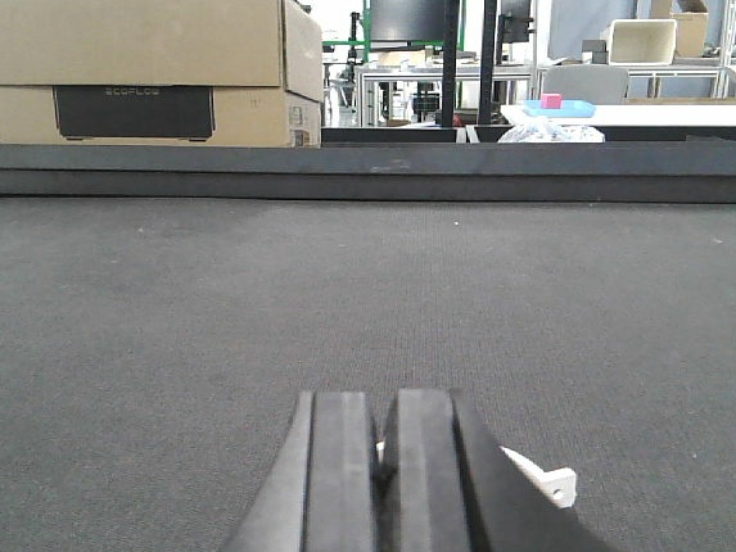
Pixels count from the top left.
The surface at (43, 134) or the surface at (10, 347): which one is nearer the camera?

the surface at (10, 347)

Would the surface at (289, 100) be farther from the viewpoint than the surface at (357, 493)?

yes

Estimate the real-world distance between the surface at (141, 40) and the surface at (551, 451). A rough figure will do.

856 millimeters

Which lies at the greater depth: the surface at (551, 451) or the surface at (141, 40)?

the surface at (141, 40)

